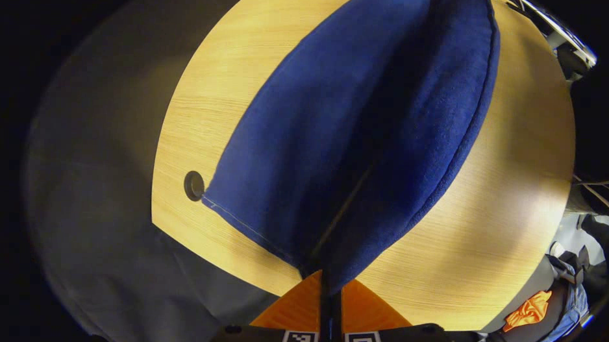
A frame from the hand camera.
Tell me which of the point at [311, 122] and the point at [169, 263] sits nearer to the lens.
The point at [311, 122] is nearer the lens.
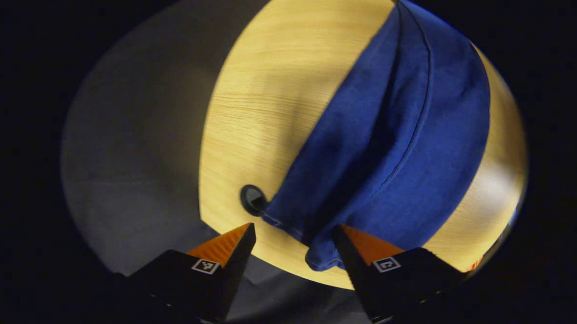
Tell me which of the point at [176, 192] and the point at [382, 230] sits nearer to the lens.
The point at [382, 230] is nearer the lens.
